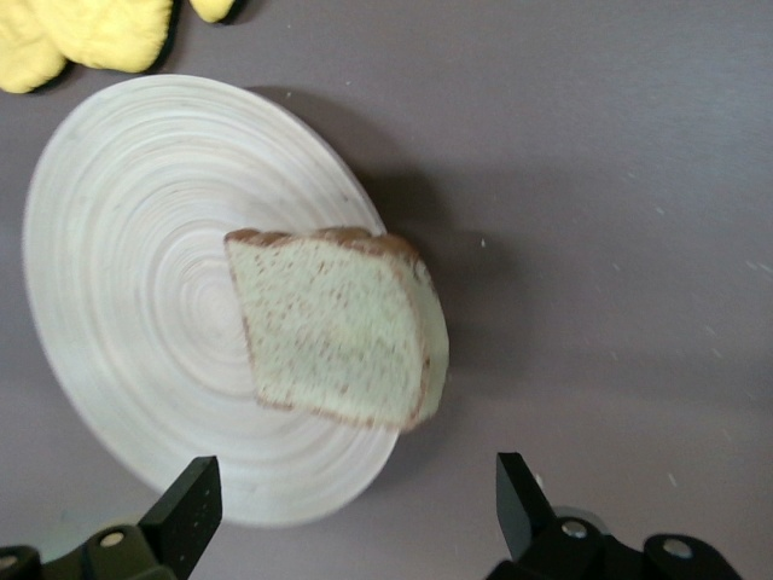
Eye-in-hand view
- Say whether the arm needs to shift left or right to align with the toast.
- Left, no doubt.
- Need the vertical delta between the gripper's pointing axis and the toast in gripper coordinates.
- Roughly 0.029m up.
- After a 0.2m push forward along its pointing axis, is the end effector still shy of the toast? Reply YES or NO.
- NO.
